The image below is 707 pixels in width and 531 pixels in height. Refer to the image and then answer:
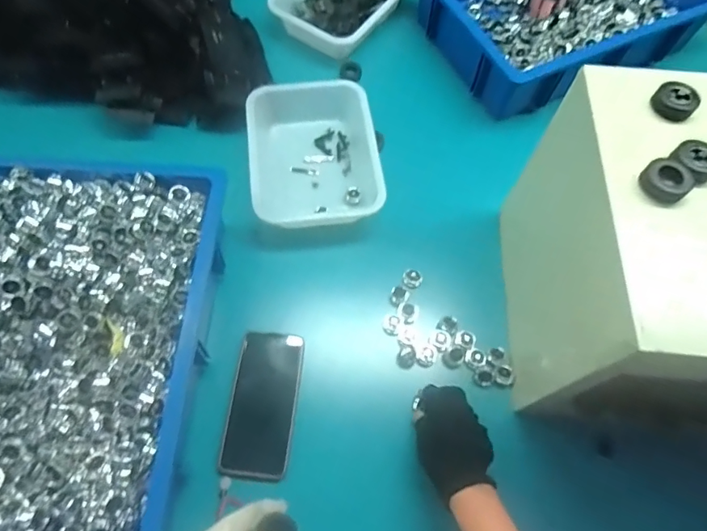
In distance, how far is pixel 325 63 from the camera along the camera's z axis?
3.065 ft

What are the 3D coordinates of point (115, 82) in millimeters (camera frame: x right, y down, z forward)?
(-377, -291, 736)

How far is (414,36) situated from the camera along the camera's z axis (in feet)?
3.021

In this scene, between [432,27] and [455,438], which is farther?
[432,27]

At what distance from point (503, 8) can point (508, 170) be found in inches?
14.64

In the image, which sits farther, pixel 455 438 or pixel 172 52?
pixel 172 52

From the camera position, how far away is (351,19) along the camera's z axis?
0.911m

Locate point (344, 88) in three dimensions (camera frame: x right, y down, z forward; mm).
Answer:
(-15, -288, 767)

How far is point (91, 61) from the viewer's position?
0.739 meters

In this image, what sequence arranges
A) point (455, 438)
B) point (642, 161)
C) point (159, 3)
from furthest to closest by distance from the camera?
1. point (159, 3)
2. point (455, 438)
3. point (642, 161)

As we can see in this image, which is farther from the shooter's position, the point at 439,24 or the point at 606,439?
the point at 439,24

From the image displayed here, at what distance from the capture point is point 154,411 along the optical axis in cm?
51.1

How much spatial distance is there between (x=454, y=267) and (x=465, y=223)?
81 mm

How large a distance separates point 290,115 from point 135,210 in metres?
0.309

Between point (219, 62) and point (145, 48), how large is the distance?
114 mm

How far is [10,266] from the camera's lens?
546 millimetres

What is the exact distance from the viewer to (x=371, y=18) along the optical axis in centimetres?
87.1

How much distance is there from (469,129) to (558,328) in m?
0.441

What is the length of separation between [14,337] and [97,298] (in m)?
0.096

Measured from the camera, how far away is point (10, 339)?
0.542 metres

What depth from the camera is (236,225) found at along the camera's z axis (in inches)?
28.20

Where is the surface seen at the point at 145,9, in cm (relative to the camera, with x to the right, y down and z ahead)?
(-31.3, -38.5, 69.4)

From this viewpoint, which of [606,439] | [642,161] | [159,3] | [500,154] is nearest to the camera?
[642,161]
